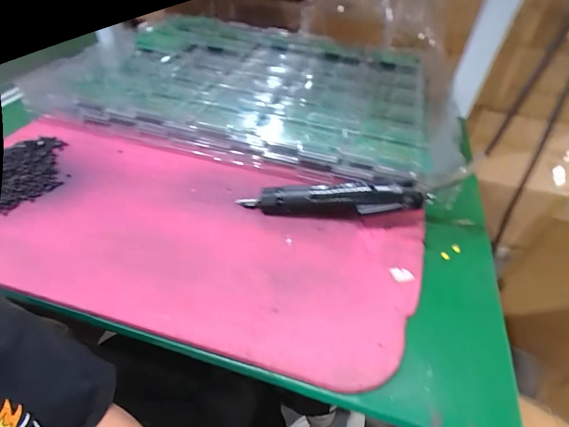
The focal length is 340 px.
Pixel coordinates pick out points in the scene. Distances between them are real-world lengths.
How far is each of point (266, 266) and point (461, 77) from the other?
20.43 inches

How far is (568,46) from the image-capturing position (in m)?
1.074

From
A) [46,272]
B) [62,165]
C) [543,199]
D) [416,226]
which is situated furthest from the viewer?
[543,199]

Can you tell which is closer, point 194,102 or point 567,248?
point 194,102

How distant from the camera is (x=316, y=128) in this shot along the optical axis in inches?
20.24

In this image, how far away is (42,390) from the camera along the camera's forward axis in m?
0.268

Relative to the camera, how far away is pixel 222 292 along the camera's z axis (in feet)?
1.151

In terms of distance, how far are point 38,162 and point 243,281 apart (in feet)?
1.163

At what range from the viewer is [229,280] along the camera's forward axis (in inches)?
14.21

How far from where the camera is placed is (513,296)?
101.5 centimetres

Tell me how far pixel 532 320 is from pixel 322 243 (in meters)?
0.992

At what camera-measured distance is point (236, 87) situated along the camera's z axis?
1.947 ft

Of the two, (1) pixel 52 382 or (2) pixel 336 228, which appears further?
(2) pixel 336 228

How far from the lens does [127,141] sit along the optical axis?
0.528m

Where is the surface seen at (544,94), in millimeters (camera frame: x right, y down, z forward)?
(971, -443, 1255)

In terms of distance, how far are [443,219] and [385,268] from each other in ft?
0.441

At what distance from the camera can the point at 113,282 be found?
1.155ft

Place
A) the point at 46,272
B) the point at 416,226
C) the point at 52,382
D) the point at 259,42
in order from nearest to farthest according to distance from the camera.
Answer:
the point at 52,382 → the point at 46,272 → the point at 416,226 → the point at 259,42

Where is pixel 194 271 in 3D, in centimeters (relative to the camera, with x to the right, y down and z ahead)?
(-9.9, 6.3, 36.9)

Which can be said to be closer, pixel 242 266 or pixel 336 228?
pixel 242 266

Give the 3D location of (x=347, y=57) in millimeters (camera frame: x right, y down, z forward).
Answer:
(127, -316, 678)

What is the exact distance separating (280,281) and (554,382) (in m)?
1.068

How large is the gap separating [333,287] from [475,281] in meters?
0.158
